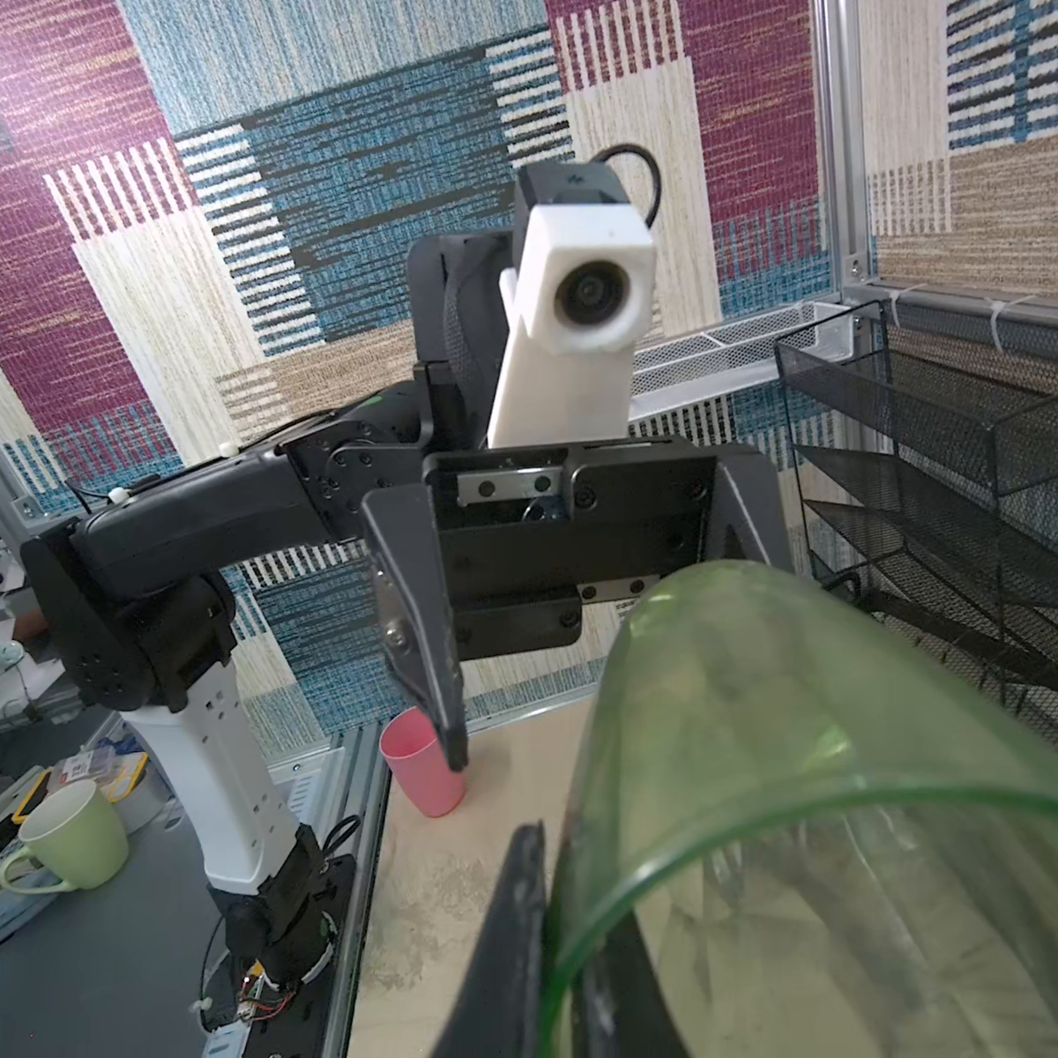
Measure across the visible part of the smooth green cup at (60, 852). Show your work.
True size ~ 10.7 cm
Edge pixels: (38, 806), (79, 889)
Size in pixels = sqrt((79 - 38)**2 + (889 - 806)**2) = 93 px
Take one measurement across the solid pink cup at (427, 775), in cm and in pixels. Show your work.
True size ~ 12.0 cm
Edge pixels: (393, 719), (449, 810)
Size in pixels = sqrt((449 - 393)**2 + (810 - 719)**2) = 107 px
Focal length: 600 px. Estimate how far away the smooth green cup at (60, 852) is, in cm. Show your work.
Distance = focal length * true size / size in pixels = 600 * 10.7 / 93 = 69.0 cm
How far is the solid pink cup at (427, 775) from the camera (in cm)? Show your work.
Distance = focal length * true size / size in pixels = 600 * 12.0 / 107 = 67.3 cm
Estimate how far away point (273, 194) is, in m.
0.626
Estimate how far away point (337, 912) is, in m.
0.621
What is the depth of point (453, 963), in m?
0.551
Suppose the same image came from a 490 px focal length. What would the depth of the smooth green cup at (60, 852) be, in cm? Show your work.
Distance = focal length * true size / size in pixels = 490 * 10.7 / 93 = 56.4 cm
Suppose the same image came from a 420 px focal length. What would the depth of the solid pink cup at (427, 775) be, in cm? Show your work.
Distance = focal length * true size / size in pixels = 420 * 12.0 / 107 = 47.1 cm
